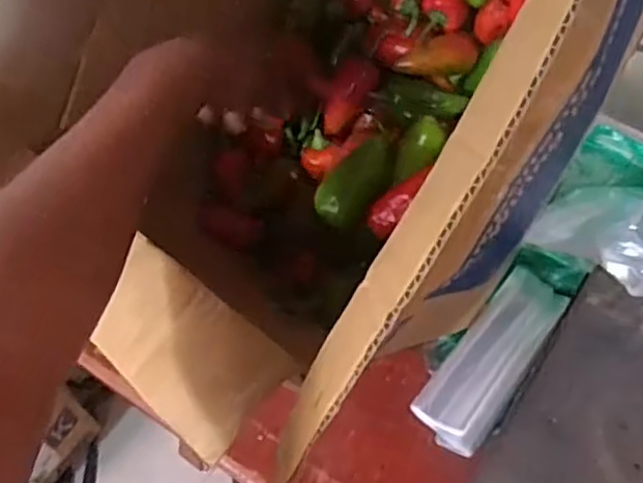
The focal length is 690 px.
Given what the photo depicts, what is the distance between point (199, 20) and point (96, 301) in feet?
1.05

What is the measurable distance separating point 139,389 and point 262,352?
7.8 cm

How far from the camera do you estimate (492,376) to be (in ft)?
2.03

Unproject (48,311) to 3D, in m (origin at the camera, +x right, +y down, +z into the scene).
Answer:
(-0.111, 0.029, 0.287)

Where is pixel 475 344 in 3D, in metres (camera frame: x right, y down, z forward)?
(0.144, 0.096, 0.636)

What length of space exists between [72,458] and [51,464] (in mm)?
55

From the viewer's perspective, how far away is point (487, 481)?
0.49 m

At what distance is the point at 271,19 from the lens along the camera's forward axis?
61.1cm

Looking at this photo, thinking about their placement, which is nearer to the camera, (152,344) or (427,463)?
(152,344)

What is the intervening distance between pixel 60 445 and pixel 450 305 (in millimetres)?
711

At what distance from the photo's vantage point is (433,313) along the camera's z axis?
54.0 centimetres

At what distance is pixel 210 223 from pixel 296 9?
204mm

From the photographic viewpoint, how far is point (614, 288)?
21.45 inches

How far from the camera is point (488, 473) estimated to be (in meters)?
0.49

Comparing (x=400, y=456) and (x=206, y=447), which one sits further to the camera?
(x=400, y=456)

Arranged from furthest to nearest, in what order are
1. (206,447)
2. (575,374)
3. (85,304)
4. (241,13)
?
(241,13), (575,374), (206,447), (85,304)

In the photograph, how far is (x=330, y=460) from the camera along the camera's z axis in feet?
2.00

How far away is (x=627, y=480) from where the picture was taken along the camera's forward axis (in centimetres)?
47.2

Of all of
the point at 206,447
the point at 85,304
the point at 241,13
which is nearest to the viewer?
the point at 85,304

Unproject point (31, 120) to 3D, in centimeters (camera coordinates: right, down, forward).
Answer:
(-19.0, -7.9, 47.0)

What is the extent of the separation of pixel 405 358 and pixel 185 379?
1.072ft

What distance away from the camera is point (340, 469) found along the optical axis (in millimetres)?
607
